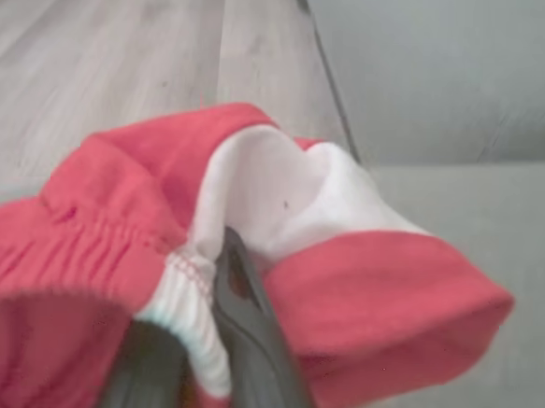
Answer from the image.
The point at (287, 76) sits 1.22 m from the camera.
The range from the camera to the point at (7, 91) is 1.17 m.
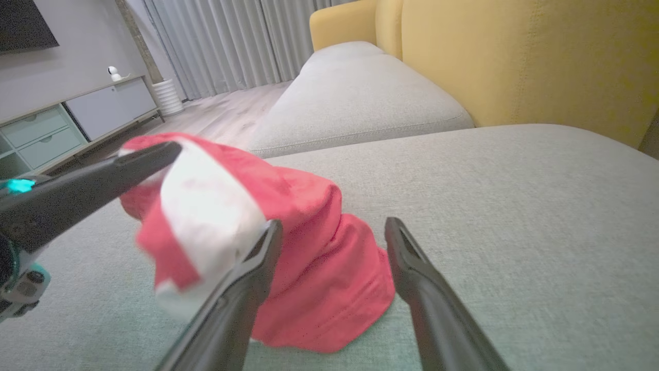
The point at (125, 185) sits 0.13 m from the camera.
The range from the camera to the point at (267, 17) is 3.05 m.
